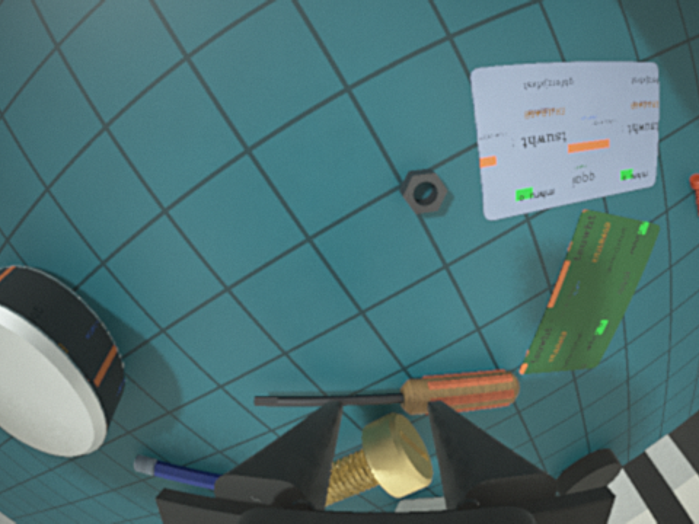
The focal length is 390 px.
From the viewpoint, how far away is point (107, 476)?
19.3cm

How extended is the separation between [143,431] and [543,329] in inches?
8.08

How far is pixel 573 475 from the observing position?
0.733ft

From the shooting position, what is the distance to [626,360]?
182 mm

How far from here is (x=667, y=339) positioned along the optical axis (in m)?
0.180

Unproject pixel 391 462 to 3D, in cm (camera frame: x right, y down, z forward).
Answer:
(1.6, 8.2, 14.6)

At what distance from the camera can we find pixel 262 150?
11.7 cm

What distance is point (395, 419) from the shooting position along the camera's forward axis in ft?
0.529

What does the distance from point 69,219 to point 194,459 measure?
140mm

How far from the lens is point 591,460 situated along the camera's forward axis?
221 mm

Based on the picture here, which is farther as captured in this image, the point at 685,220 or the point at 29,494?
the point at 29,494

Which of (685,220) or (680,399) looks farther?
(680,399)

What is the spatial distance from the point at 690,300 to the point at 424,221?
183 millimetres

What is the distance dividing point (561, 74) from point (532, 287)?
86 mm

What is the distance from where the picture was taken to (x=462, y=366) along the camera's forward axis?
0.545 feet

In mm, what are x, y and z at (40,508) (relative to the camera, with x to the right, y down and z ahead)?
(-282, 216, 222)
